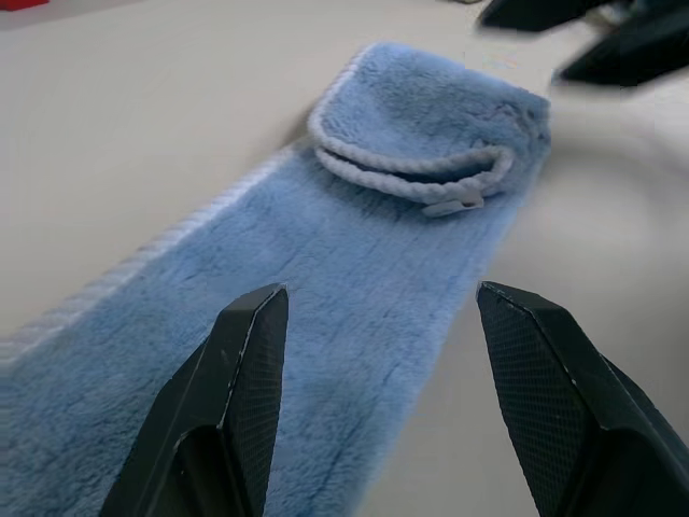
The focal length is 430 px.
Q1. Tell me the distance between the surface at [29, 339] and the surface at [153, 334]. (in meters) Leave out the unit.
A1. 0.039

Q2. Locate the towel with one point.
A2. [354, 248]

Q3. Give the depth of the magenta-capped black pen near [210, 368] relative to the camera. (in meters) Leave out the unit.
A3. magenta-capped black pen not found

